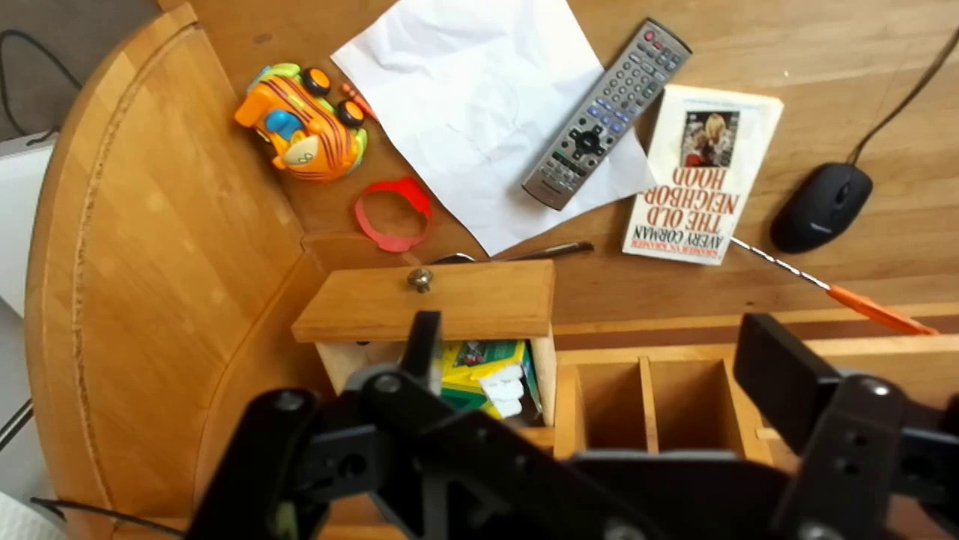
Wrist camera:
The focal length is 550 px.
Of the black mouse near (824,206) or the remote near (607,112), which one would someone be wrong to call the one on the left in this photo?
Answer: The black mouse.
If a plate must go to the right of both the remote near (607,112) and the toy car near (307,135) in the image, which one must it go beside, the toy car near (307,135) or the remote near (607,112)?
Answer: The remote.
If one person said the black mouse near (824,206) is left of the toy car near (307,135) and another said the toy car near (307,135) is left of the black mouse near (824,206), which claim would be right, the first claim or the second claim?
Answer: The second claim.
